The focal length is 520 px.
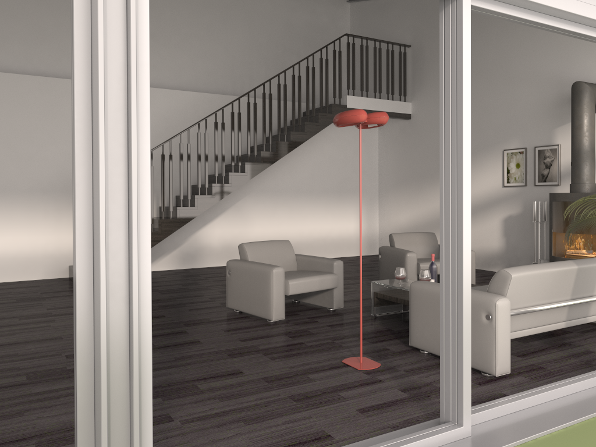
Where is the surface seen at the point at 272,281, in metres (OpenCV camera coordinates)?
(-0.24, 0.74, 4.84)

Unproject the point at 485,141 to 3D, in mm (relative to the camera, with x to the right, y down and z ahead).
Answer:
(3043, -1002, 8360)

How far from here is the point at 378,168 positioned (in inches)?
423

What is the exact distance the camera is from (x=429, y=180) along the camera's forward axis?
947 cm

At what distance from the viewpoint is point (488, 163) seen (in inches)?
328

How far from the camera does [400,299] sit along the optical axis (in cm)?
480

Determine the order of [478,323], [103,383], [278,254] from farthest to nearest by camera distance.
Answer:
[278,254]
[478,323]
[103,383]

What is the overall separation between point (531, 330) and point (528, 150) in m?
4.67

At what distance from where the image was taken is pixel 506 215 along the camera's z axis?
26.3 ft

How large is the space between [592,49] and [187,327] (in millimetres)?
6221

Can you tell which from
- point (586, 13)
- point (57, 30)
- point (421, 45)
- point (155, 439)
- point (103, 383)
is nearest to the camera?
point (103, 383)

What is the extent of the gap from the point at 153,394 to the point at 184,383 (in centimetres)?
23

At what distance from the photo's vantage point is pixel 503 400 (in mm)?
2825

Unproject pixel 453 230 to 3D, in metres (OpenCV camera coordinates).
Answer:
(0.76, 0.13, 2.54)

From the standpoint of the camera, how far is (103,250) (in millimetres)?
1619

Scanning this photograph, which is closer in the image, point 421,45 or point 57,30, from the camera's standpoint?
point 57,30

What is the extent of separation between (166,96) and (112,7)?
7128mm

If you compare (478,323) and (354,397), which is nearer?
(354,397)

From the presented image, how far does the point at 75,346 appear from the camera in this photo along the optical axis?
1713mm

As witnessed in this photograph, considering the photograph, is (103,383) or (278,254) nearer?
(103,383)

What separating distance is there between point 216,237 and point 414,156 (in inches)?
158

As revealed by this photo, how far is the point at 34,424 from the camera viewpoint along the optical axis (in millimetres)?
2722

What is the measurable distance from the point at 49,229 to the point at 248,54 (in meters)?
5.09
